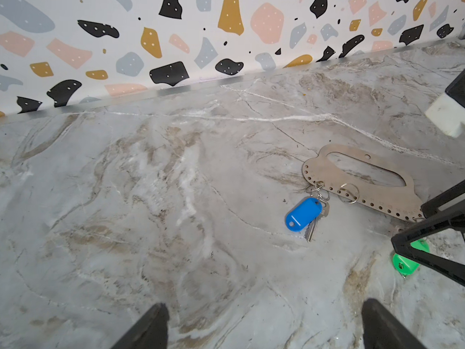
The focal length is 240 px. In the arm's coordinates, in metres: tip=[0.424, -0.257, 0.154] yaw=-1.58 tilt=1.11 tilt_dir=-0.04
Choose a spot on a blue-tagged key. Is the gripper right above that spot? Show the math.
Blue-tagged key: at (309, 208)
Where the gripper would land: (250, 348)
Offset right in the image: about 0.065 m
Offset up in the image: about 0.124 m
Image right, in the arm's axes = (cos(yaw), sin(yaw)) = (cos(-1.58), sin(-1.58)) = (-0.009, -1.000)
Image up, in the arm's axes = (-sin(yaw), cos(yaw)) = (1.000, -0.009)
Move = offset right * image right + offset up * image up = 0.065 * (-0.009, -1.000) + 0.124 * (1.000, -0.009) = (0.123, -0.066) m
Target = tip + move = (0.424, -0.257) + (0.123, -0.066) = (0.547, -0.323) m
Length of the move = sqrt(0.123^2 + (-0.066)^2) = 0.140 m
Lined up (within 0.02 m)? 0.140 >= 0.02, so no
